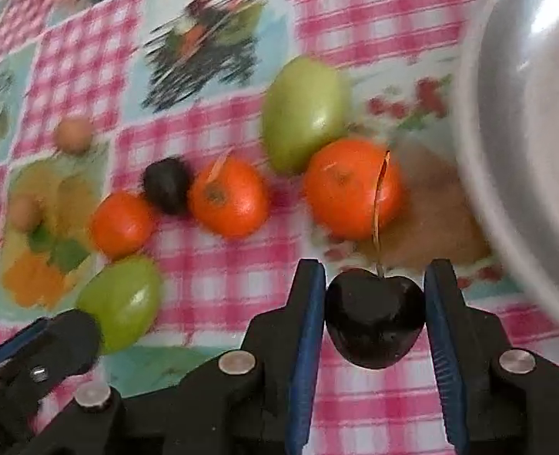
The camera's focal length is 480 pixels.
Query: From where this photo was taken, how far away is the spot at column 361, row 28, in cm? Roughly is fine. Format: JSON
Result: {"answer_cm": 23}
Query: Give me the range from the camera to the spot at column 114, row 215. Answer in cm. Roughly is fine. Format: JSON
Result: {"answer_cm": 23}
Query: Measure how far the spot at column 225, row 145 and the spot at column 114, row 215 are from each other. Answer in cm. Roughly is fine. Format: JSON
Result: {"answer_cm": 7}
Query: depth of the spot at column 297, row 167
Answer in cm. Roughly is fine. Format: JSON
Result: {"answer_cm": 20}
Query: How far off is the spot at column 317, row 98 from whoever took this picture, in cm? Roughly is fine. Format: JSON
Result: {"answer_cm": 19}
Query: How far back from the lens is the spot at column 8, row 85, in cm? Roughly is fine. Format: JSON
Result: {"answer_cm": 37}
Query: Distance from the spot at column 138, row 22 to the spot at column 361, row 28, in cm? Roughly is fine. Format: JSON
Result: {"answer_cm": 17}
